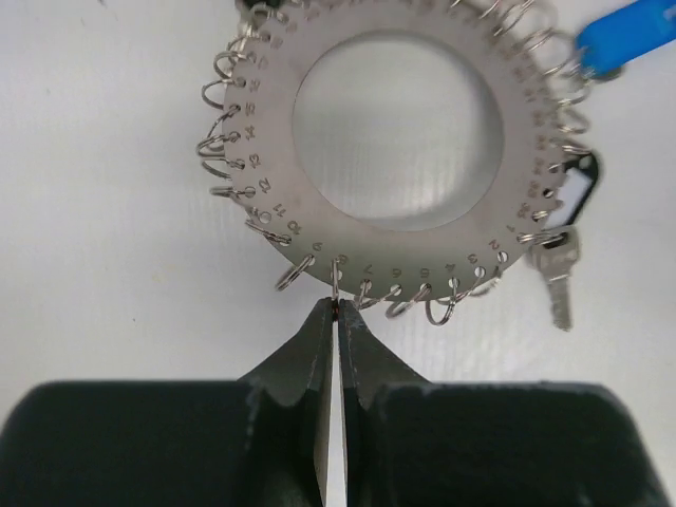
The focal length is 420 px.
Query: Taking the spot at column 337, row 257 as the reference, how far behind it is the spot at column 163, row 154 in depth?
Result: 0.036 meters
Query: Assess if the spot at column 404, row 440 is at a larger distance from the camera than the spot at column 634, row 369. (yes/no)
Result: no
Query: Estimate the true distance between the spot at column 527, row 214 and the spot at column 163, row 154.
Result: 0.167 meters
